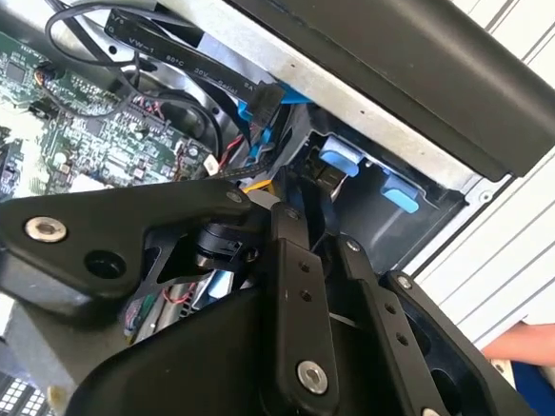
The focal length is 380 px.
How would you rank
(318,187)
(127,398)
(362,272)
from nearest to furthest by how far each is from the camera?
(127,398)
(362,272)
(318,187)

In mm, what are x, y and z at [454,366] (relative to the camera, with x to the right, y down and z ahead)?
(45, 40, 93)

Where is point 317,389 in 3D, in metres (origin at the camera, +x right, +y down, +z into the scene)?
(0.007, 0.031, 0.063)

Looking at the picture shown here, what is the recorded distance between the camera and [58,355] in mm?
61

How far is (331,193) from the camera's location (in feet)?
0.559

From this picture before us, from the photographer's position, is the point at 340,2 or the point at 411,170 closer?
the point at 340,2

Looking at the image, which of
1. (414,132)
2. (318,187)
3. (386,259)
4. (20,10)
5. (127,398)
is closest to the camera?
(127,398)

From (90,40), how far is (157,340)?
260 millimetres

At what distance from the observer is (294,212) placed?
125 mm

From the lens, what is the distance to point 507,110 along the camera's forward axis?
0.128 meters

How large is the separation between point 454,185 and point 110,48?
0.817ft

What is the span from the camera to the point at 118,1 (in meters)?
0.171

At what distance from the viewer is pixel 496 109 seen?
0.418ft

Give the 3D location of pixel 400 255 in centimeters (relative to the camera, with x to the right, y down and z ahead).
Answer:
(5.8, 2.2, 17.5)

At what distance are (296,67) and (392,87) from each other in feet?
0.107

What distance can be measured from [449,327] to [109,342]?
8.6cm

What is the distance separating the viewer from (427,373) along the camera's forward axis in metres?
0.076

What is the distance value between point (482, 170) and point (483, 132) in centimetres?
1.5

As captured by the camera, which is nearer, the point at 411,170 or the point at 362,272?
the point at 362,272

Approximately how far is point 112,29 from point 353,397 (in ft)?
0.365

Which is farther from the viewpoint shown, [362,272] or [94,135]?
[94,135]

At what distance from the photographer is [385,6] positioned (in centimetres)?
11.2

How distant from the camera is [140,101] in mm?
269
